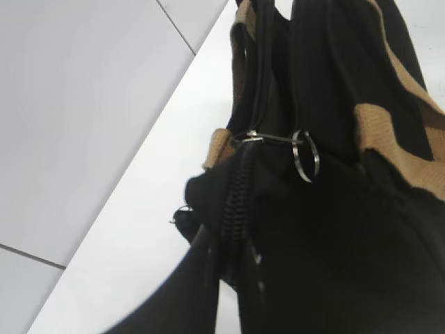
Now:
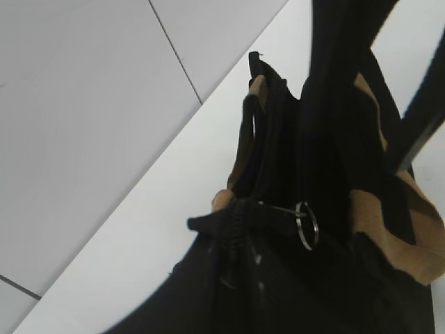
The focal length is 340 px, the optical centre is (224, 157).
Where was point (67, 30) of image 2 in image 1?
out of view
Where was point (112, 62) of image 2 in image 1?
out of view
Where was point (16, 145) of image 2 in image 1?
out of view
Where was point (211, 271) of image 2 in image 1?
on the gripper
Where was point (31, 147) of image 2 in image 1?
out of view
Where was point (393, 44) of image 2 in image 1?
out of view
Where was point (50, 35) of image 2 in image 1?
out of view
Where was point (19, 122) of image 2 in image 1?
out of view
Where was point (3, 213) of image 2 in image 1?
out of view
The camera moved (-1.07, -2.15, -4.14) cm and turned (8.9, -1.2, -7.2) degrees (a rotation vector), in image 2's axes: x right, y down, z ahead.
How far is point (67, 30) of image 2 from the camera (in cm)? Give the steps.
In image 1: out of view, so can't triangulate
Estimated depth ≈ 34.3 cm
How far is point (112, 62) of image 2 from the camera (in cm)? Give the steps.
In image 1: out of view, so can't triangulate
Estimated depth ≈ 39.8 cm
